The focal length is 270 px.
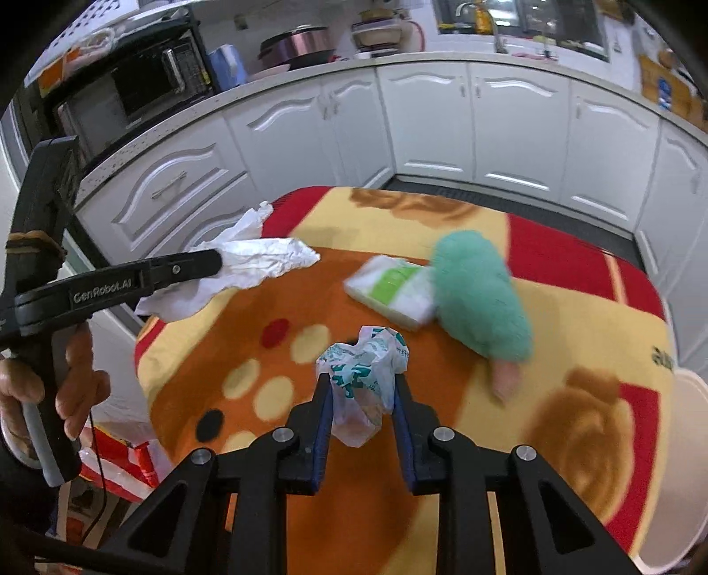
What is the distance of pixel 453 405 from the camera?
0.16 m

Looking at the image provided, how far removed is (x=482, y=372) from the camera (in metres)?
0.17

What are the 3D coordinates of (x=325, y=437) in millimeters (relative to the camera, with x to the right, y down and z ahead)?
(-10, 42, 87)

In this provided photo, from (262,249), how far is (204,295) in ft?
0.16

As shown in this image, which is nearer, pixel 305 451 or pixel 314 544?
pixel 305 451

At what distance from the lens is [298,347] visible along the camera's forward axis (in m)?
0.22

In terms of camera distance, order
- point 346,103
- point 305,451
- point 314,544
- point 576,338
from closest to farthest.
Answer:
point 305,451 → point 314,544 → point 576,338 → point 346,103

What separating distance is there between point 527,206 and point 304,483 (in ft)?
4.80

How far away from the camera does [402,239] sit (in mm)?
275

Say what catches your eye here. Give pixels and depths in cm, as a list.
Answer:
- green cloth (480,294): 15.0 cm
- printed plastic wrapper (365,367): 10.3 cm

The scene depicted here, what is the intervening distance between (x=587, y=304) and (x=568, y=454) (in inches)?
5.23

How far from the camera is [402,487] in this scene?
137 mm

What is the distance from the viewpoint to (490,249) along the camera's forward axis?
7.49 inches

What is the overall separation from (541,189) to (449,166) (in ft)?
1.60

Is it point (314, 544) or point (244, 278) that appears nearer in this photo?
point (314, 544)

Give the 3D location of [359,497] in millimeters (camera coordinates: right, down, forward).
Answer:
(2, 109, 137)

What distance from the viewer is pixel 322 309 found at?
23.9cm

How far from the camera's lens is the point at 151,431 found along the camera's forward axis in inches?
18.71
